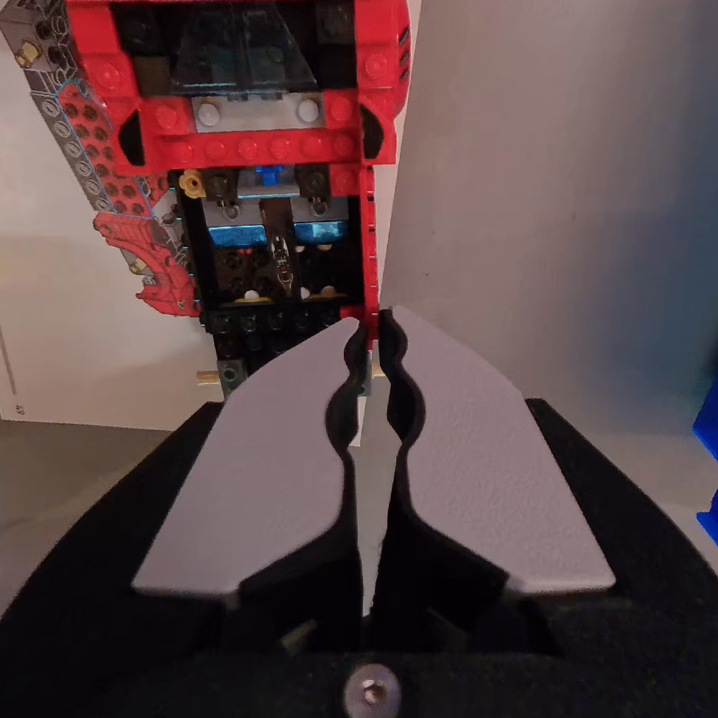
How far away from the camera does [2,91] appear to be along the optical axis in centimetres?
13.2

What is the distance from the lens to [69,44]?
12.8 centimetres

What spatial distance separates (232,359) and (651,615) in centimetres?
12.8

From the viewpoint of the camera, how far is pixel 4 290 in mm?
159

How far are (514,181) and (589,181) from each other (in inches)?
0.92

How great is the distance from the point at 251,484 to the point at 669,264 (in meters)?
0.154

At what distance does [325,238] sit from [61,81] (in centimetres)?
7.8

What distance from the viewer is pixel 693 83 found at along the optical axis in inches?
5.27

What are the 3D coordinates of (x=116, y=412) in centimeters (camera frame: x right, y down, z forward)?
(-8.7, 1.9, 18.2)

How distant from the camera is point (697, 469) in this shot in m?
0.203

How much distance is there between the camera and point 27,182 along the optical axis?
0.144 metres

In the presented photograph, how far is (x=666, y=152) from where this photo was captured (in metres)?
0.143

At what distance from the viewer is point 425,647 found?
0.220m

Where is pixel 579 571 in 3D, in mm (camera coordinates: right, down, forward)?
(29, 28, 64)

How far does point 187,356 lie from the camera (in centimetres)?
17.2

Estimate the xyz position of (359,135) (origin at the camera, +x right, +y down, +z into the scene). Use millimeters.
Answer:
(1, -56, 123)
